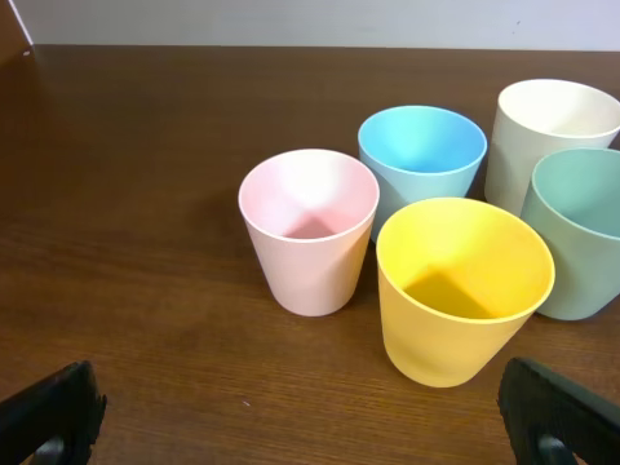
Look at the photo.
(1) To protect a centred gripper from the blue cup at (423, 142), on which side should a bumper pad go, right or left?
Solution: right
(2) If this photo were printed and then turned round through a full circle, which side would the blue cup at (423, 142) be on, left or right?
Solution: right
